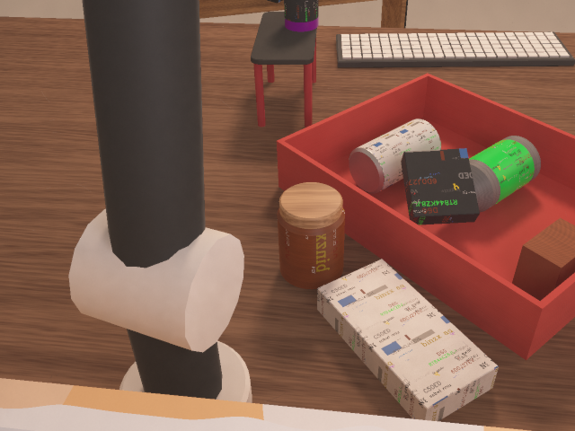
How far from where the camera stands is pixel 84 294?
46.8 centimetres

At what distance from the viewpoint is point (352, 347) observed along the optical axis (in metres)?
0.643

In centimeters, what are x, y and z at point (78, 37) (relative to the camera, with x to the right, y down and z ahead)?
(-43.7, -37.3, 132.1)

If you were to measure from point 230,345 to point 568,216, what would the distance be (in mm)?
463

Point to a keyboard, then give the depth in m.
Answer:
[452, 50], 1.182 m

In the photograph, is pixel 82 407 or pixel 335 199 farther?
pixel 335 199

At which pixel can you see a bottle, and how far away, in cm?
[503,170], 78.4 cm

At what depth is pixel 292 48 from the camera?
3.124 ft

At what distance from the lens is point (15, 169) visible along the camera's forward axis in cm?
93.3

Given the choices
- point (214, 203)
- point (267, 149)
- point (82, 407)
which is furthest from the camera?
point (267, 149)

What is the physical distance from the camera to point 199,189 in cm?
44.4

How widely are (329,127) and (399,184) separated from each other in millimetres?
125

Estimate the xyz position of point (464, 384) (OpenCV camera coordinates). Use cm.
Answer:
(16.0, 15.4, 56.8)

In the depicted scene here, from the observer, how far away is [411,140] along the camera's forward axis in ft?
2.762

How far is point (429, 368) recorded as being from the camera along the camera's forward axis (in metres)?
0.583

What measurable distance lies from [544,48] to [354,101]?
1.325 ft

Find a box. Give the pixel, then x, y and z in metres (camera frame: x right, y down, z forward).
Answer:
[406,342], at (0.116, 0.123, 0.608)

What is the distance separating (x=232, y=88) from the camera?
43.98 inches

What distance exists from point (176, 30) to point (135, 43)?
0.026 metres

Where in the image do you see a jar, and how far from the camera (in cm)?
(311, 234), 66.0 cm
